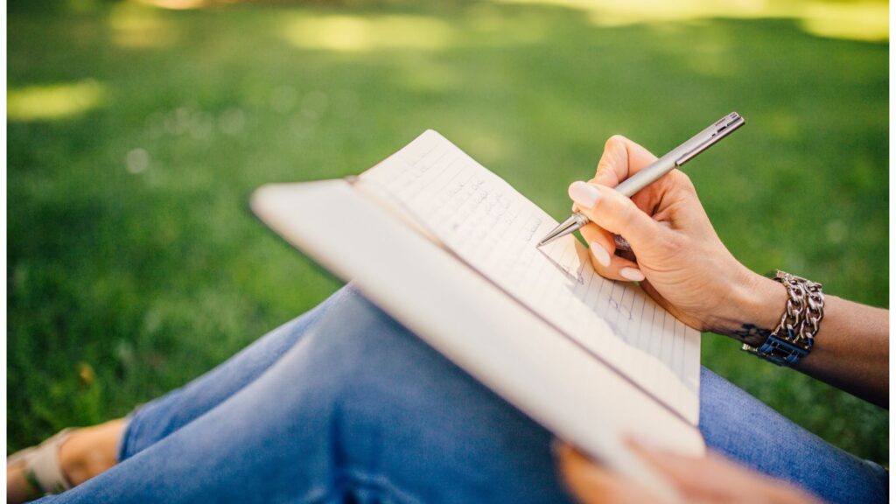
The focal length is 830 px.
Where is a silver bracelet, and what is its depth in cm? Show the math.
Position in the image: (793, 322)
Edge pixels: (776, 363), (811, 281)
Size in the image = sqrt((811 - 776)^2 + (363 - 281)^2) = 89 px
Actual size ≈ 4.6 cm
Depth = focal length * actual size / size in the image = 830 * 4.6 / 89 = 42.9 cm
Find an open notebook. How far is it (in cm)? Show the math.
Position in the image: (502, 298)
Edge pixels: (276, 184), (700, 438)
Size in the image = sqrt((700 - 276)^2 + (438 - 184)^2) = 494 px
Actual size ≈ 19.8 cm
Depth = focal length * actual size / size in the image = 830 * 19.8 / 494 = 33.3 cm
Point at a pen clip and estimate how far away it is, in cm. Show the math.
Position in the image: (713, 136)
Edge pixels: (675, 164), (740, 115)
Size in the image = sqrt((740 - 675)^2 + (164 - 115)^2) = 81 px
Actual size ≈ 4.3 cm
Depth = focal length * actual size / size in the image = 830 * 4.3 / 81 = 44.1 cm
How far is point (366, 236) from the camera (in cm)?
31.5
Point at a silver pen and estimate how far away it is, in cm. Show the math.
Position in the image: (658, 170)
Edge pixels: (537, 245), (742, 117)
Size in the image = sqrt((742 - 537)^2 + (245 - 117)^2) = 242 px
Actual size ≈ 12.8 cm
Depth = focal length * actual size / size in the image = 830 * 12.8 / 242 = 43.9 cm
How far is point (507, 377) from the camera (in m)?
0.307
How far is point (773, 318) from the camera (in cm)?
43.0
